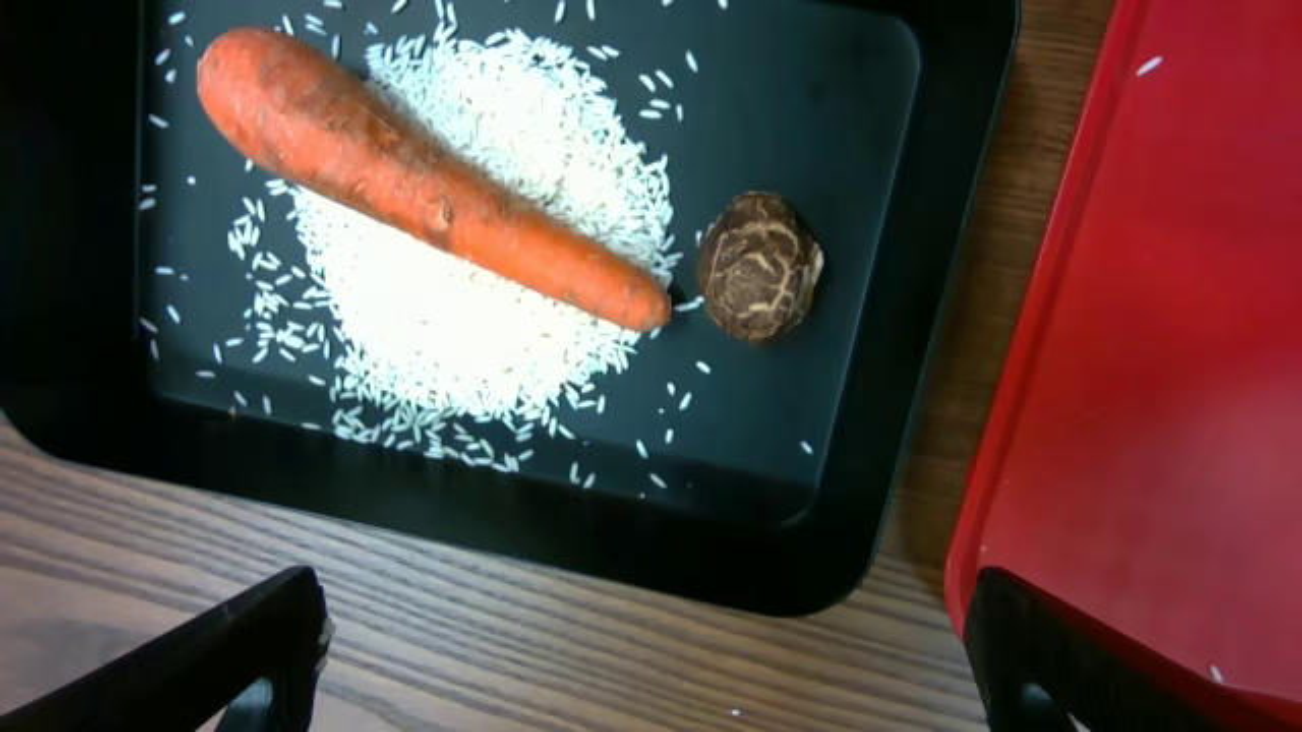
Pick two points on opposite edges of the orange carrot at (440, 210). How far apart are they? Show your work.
Actual span: about 12.8 cm
Edge pixels: (206, 54), (604, 319)
Apparent span = sqrt((604 - 206)^2 + (319 - 54)^2) = 478 px
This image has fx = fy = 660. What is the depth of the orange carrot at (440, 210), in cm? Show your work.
Distance from the camera = focal length * actual span / apparent span = 660 * 12.8 / 478 = 17.7 cm
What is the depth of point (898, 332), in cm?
18.8
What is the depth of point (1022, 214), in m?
0.202
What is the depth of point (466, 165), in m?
0.193
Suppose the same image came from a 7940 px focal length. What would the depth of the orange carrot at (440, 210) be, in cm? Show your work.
Distance from the camera = focal length * actual span / apparent span = 7940 * 12.8 / 478 = 212.6 cm
